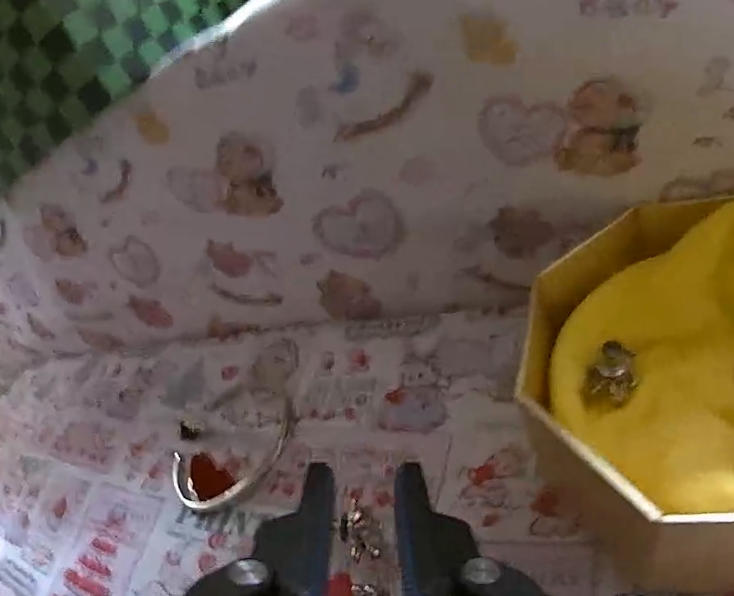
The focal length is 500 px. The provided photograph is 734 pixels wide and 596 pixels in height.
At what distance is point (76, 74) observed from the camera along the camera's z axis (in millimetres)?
142

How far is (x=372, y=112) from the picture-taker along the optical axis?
0.157 m

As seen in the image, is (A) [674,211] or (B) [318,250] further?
(B) [318,250]

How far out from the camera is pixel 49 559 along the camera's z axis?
0.185m

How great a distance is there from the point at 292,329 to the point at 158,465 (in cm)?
9.5

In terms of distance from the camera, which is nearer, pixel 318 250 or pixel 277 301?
pixel 318 250

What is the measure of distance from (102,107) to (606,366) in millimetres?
189

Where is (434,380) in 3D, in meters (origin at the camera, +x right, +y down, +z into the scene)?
(0.026, 0.031, 0.185)

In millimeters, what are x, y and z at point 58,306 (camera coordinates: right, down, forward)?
(-211, 1, 291)

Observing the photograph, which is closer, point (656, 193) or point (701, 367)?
point (701, 367)

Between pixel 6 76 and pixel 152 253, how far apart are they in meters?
0.119

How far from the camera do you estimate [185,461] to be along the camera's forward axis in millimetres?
205

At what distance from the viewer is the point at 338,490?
16.3 cm

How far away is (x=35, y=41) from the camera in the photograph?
0.131 m

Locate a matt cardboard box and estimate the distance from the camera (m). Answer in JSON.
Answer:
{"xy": [730, 532], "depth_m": 0.067}

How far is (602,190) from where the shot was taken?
153 millimetres

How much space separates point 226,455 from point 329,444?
0.051 m

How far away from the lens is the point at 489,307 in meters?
0.202
